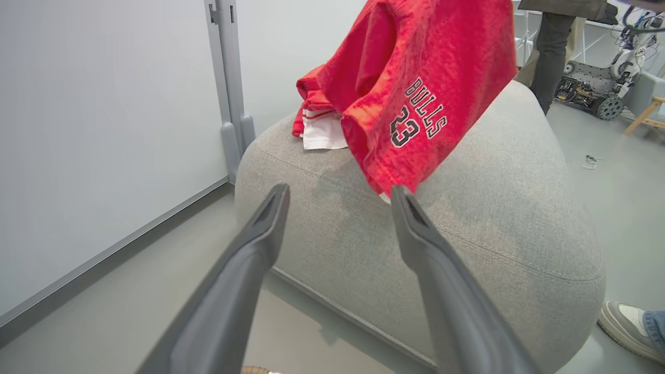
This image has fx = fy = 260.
Who's farther from the camera here, point [604, 124] or point [115, 188]? point [604, 124]
Which is nearer in depth, point [595, 89] or point [166, 172]? point [166, 172]
Length of the straight line joining point [58, 246] and point [166, 172]? I need it in m. 0.226 m
What is the distance between point [115, 188] and point [124, 25], measured point to point? I need it in m. 0.295 m
Say whether point [124, 25] sits closer to the lens than point [128, 220] does. Reply YES or NO. YES
How far is point [58, 246] from where the picture was taken? I need it in m. 0.419 m
Measure the straight-line distance from point [128, 220] to point [604, 124]. I need it in m. 3.106 m
